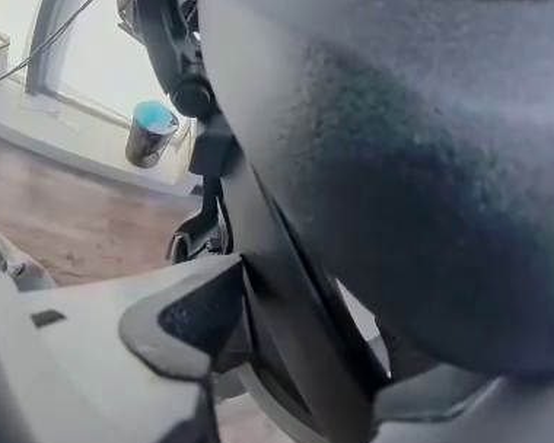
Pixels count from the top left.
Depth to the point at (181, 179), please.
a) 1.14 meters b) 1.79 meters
a
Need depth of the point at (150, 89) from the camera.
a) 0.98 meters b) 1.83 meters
a
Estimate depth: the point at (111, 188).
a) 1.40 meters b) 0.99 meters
b
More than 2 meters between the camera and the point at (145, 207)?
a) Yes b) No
b
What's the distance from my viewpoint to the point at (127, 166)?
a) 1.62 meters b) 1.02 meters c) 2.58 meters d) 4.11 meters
b
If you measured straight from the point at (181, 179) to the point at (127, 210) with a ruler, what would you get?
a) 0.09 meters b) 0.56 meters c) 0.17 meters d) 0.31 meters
d
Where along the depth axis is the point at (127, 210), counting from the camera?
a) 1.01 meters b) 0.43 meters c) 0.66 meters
a
